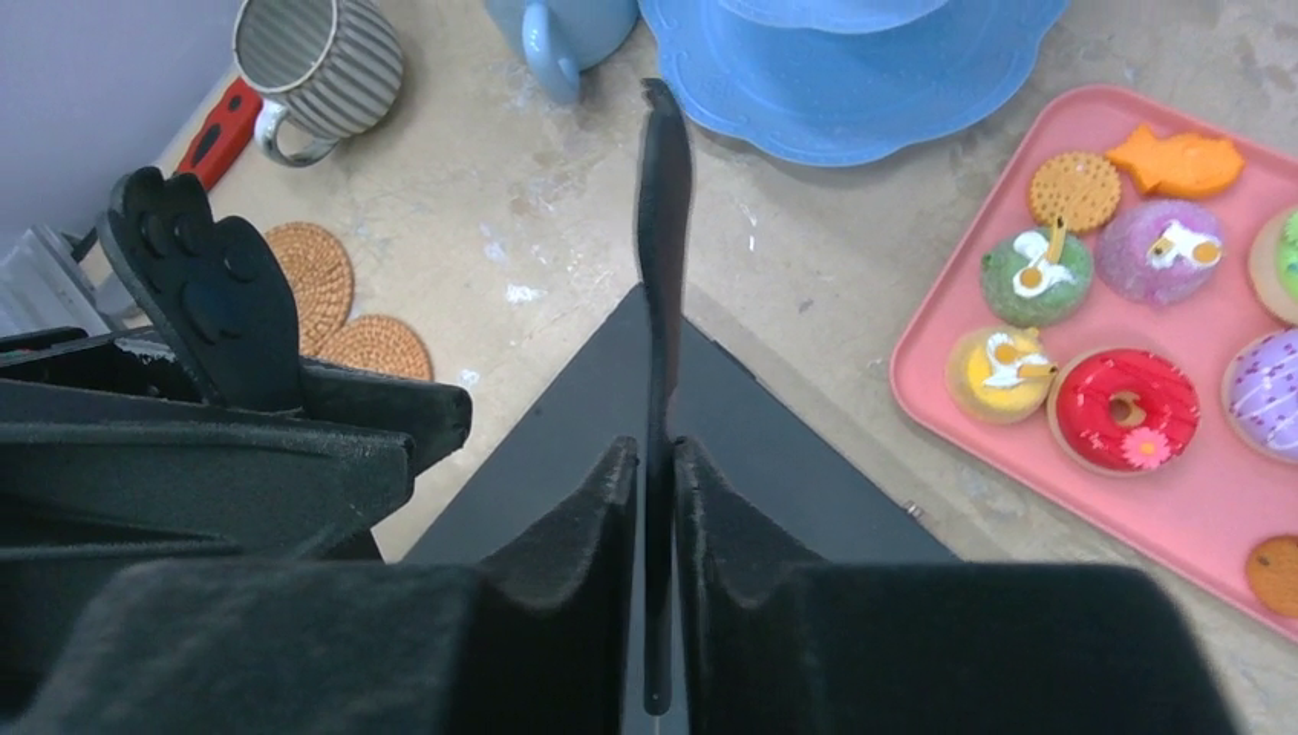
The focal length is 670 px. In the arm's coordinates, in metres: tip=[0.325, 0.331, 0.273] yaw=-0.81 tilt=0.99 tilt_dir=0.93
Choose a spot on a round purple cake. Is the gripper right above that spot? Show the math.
Round purple cake: pixel (1161, 241)
Going straight down, the gripper lands at: (761, 433)
Offset right in the image ≈ 0.204 m
Offset up in the image ≈ 0.097 m
Image right, in the arm's axes = (cos(yaw), sin(yaw)) = (cos(-0.81), sin(-0.81)) = (0.689, -0.724)
Image up, in the arm's axes = (-sin(yaw), cos(yaw)) = (0.724, 0.689)
Move = offset right × image right + offset up × image up = 0.204 × (0.689, -0.724) + 0.097 × (0.724, 0.689) = (0.211, -0.081) m
New position = tip + move = (0.325, 0.331) + (0.211, -0.081) = (0.536, 0.250) m
Distance to move = √(0.211² + (-0.081)²) = 0.226 m
Lined up (within 0.02 m)? 0.226 ≥ 0.02, so no
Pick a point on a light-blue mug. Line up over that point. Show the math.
Light-blue mug: pixel (565, 34)
Going straight down, the gripper lands at: (761, 433)
Offset right in the image ≈ -0.119 m
Offset up in the image ≈ 0.250 m
Image right, in the arm's axes = (cos(yaw), sin(yaw)) = (cos(-0.81), sin(-0.81)) = (0.689, -0.724)
Image up, in the arm's axes = (-sin(yaw), cos(yaw)) = (0.724, 0.689)
Move = offset right × image right + offset up × image up = -0.119 × (0.689, -0.724) + 0.250 × (0.724, 0.689) = (0.099, 0.258) m
New position = tip + move = (0.325, 0.331) + (0.099, 0.258) = (0.424, 0.589) m
Distance to move = √(0.099² + 0.258²) = 0.276 m
Lined up before the move (within 0.02 m)? 0.276 ≥ 0.02, so no
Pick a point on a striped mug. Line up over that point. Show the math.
Striped mug: pixel (331, 42)
Going straight down, the gripper lands at: (761, 433)
Offset right in the image ≈ -0.265 m
Offset up in the image ≈ 0.248 m
Image right, in the arm's axes = (cos(yaw), sin(yaw)) = (cos(-0.81), sin(-0.81)) = (0.689, -0.724)
Image up, in the arm's axes = (-sin(yaw), cos(yaw)) = (0.724, 0.689)
Move = offset right × image right + offset up × image up = -0.265 × (0.689, -0.724) + 0.248 × (0.724, 0.689) = (-0.003, 0.363) m
New position = tip + move = (0.325, 0.331) + (-0.003, 0.363) = (0.322, 0.694) m
Distance to move = √((-0.003)² + 0.363²) = 0.363 m
Lined up before the move (within 0.02 m)? 0.363 ≥ 0.02, so no
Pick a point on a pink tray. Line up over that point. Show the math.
Pink tray: pixel (1196, 512)
Going straight down, the gripper lands at: (761, 433)
Offset right in the image ≈ 0.227 m
Offset up in the image ≈ -0.044 m
Image right, in the arm's axes = (cos(yaw), sin(yaw)) = (cos(-0.81), sin(-0.81)) = (0.689, -0.724)
Image up, in the arm's axes = (-sin(yaw), cos(yaw)) = (0.724, 0.689)
Move = offset right × image right + offset up × image up = 0.227 × (0.689, -0.724) + (-0.044) × (0.724, 0.689) = (0.125, -0.195) m
New position = tip + move = (0.325, 0.331) + (0.125, -0.195) = (0.450, 0.136) m
Distance to move = √(0.125² + (-0.195)²) = 0.232 m
Lined up before the move (within 0.02 m)? 0.232 ≥ 0.02, so no
